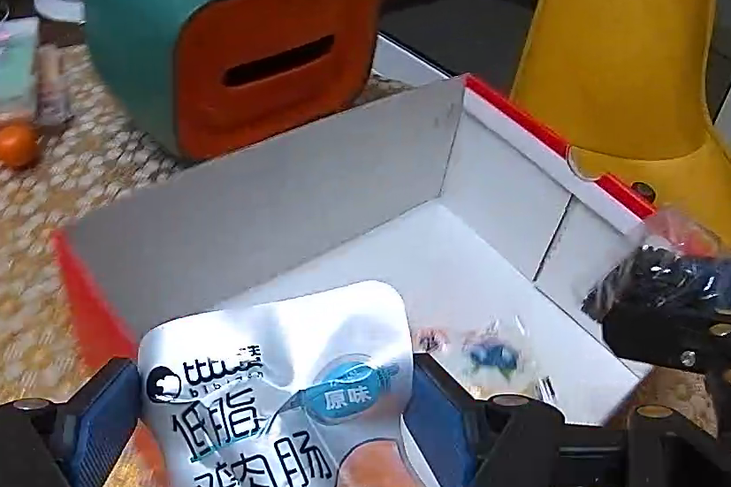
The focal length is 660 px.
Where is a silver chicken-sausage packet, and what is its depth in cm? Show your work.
Location: (275, 406)
Edges: (165, 464), (401, 423)
Span in pixels = √((401 − 165)² + (464 − 423)²) = 240 px
Actual span ≈ 5.2 cm
Distance = focal length × actual span ÷ span in pixels = 660 × 5.2 ÷ 240 = 14.3 cm
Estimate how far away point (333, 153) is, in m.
0.376
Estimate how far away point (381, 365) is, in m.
0.136
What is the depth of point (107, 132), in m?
0.523
